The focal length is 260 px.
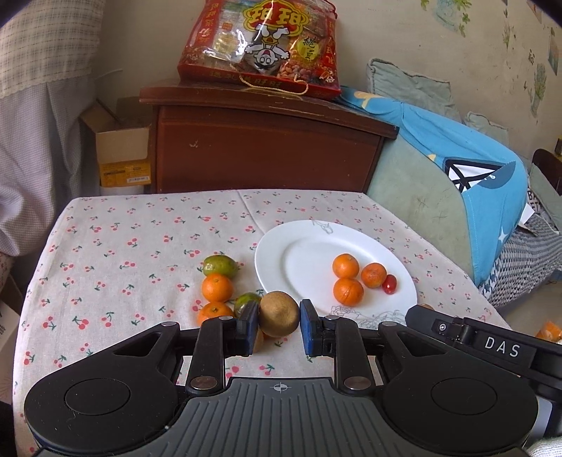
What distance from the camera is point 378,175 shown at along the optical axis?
1.805 feet

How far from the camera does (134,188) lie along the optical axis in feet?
1.724

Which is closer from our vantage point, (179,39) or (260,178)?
(260,178)

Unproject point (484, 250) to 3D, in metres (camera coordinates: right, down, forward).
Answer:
(0.322, 0.011, 0.326)

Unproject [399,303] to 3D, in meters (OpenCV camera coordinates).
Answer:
(0.138, 0.071, 0.281)

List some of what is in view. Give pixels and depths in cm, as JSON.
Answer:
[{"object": "red snack bag", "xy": [260, 46], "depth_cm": 46.7}, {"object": "cherry-print cloth", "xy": [141, 246], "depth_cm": 28.2}, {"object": "brown kiwi", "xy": [279, 313], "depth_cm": 13.6}, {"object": "cardboard box", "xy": [121, 151], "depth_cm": 45.2}, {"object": "dark wooden cabinet", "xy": [260, 151], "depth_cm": 43.9}, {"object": "white plate", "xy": [302, 260], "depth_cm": 32.0}]

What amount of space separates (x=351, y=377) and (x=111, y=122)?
781 millimetres

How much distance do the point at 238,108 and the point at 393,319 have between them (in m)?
0.364

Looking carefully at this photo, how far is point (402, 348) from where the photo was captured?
7.3 centimetres

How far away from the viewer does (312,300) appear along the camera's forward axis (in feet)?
0.886

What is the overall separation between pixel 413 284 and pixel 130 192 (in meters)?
0.584

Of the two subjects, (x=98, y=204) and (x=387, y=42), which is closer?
(x=98, y=204)

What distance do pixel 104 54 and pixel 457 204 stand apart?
95.4cm

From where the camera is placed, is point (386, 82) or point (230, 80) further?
point (386, 82)

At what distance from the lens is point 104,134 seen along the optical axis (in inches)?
16.70

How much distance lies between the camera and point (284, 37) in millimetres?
469

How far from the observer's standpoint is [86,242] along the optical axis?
0.261m

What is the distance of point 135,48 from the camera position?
51.7cm
